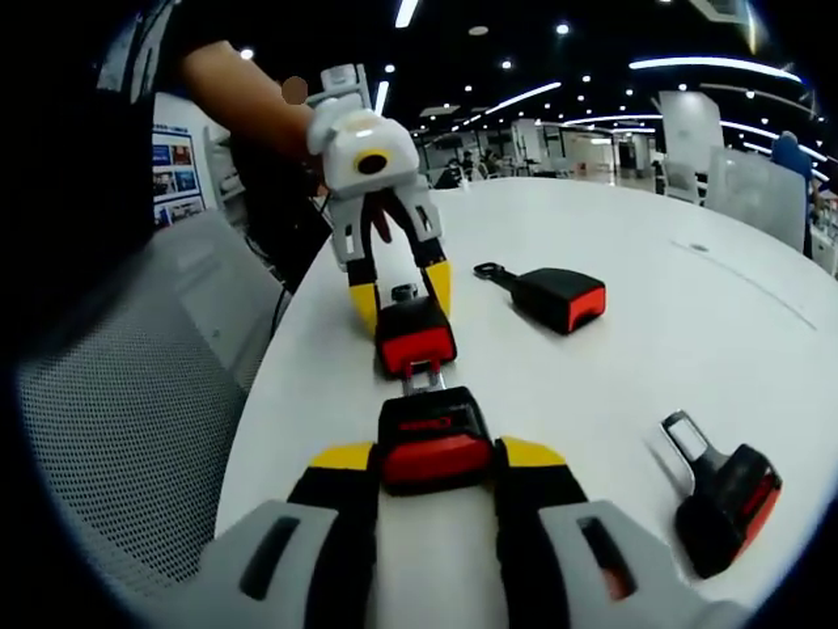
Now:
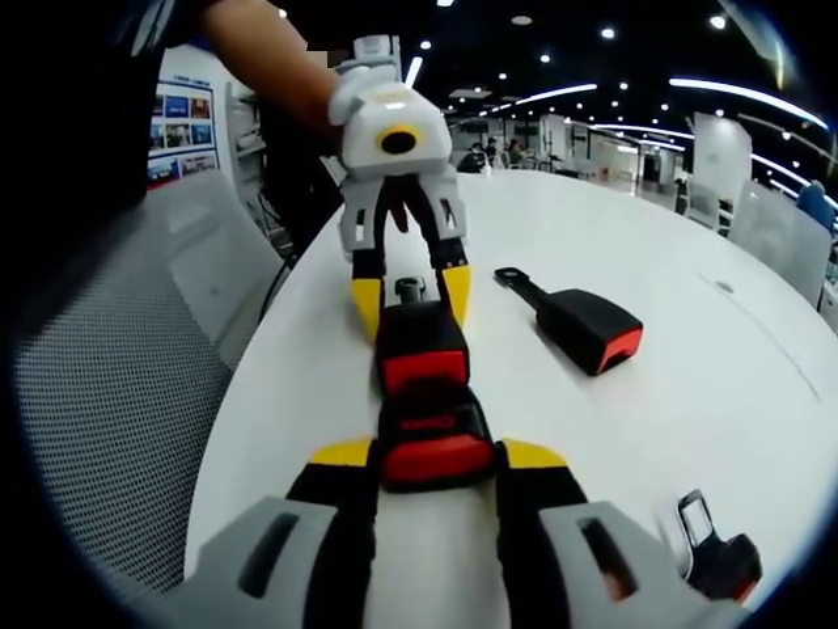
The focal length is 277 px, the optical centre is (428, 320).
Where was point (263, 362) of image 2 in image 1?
[278, 369]
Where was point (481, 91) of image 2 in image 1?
[449, 106]
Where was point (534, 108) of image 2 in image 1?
[504, 115]
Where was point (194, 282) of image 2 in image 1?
[208, 309]
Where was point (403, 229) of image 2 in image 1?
[388, 240]
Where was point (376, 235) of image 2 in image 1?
[364, 246]
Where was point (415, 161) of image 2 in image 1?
[389, 176]
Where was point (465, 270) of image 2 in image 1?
[445, 265]
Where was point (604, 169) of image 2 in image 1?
[581, 165]
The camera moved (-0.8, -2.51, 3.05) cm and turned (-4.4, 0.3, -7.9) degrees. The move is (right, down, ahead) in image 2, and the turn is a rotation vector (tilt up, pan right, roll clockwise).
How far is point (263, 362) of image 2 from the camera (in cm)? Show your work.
Same point in image 1: (278, 369)
Lens distortion: too large to triangulate
Depth by eye ~ 18.9 cm
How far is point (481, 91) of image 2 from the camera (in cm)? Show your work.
Same point in image 1: (449, 106)
Lens distortion: too large to triangulate
Depth by eye ~ 439.2 cm
